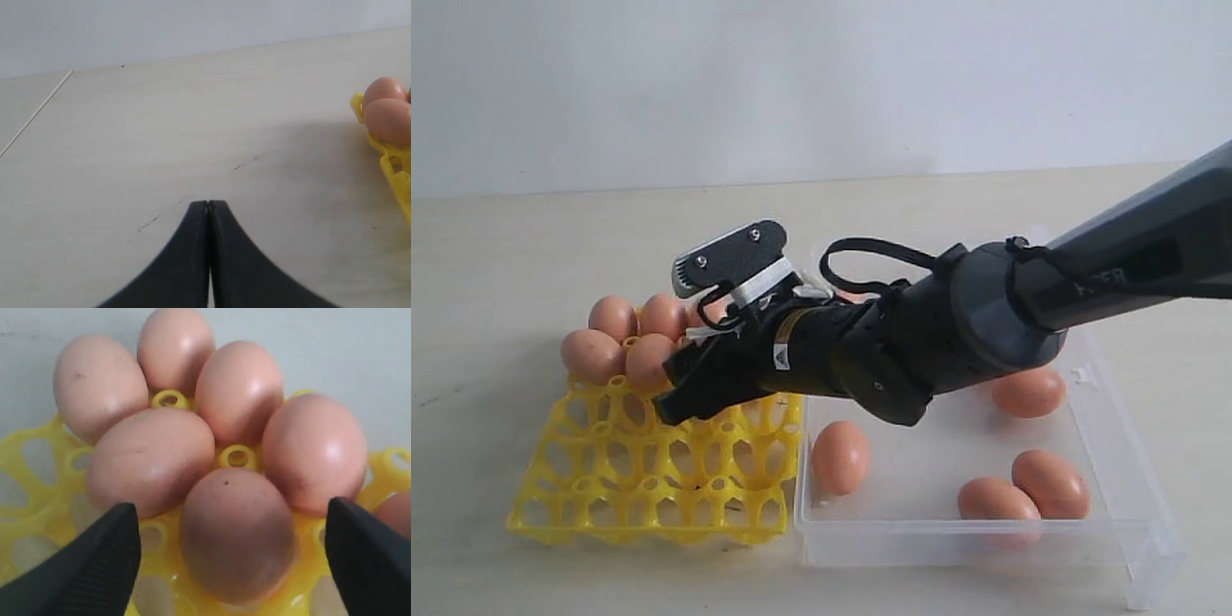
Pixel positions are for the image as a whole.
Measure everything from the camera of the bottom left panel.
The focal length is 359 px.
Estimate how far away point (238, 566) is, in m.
0.113
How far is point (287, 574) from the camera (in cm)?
12.5
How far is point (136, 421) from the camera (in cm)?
14.0
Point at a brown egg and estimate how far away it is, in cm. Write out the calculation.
Position in the image: (235, 532)
Edges: (192, 491), (282, 581)
Span in pixels = √((282 − 192)² + (581 − 491)²) = 127 px
True span ≈ 4.2 cm
Distance from the camera = focal length × true span / span in pixels = 359 × 4.2 / 127 = 11.9 cm
